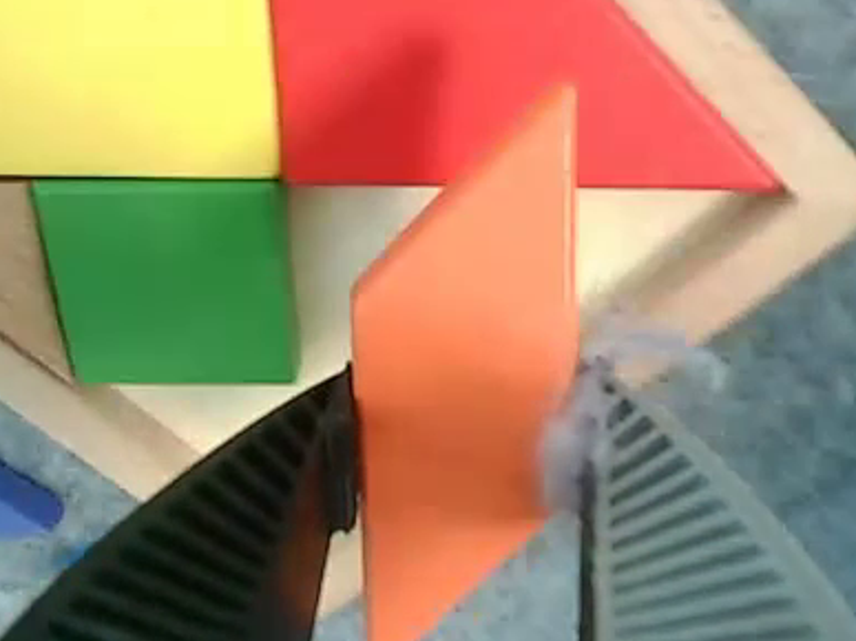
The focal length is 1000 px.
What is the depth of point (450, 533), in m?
0.124
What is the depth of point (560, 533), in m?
0.181
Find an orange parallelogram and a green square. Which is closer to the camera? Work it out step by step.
Orange parallelogram: at (467, 370), depth ≈ 11.5 cm
Green square: at (164, 284), depth ≈ 15.0 cm
Comparison: 11.5 < 15.0
Closer to the camera: orange parallelogram
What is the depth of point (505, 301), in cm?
11.1
